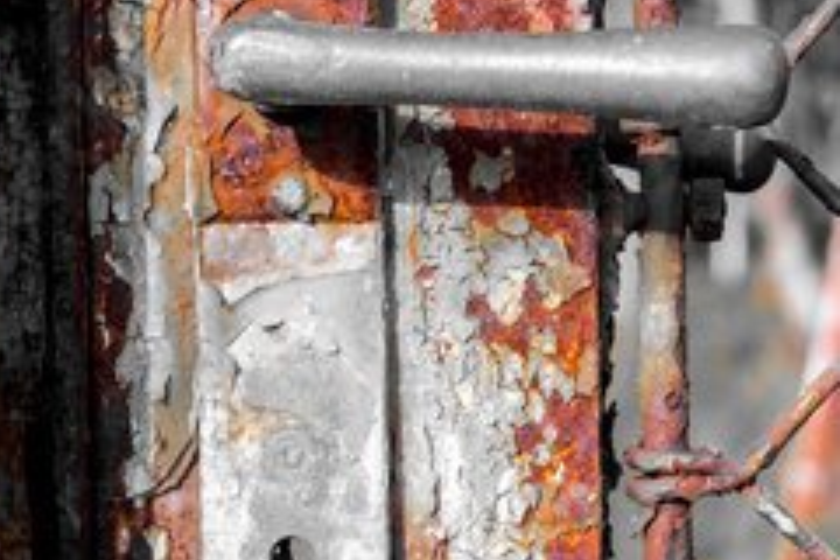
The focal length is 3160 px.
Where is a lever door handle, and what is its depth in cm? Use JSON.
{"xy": [509, 71], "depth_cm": 63.7}
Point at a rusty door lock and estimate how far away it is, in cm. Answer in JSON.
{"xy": [362, 218], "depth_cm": 66.6}
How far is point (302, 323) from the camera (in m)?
0.665
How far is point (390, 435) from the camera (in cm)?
66.8
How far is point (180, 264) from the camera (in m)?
0.675
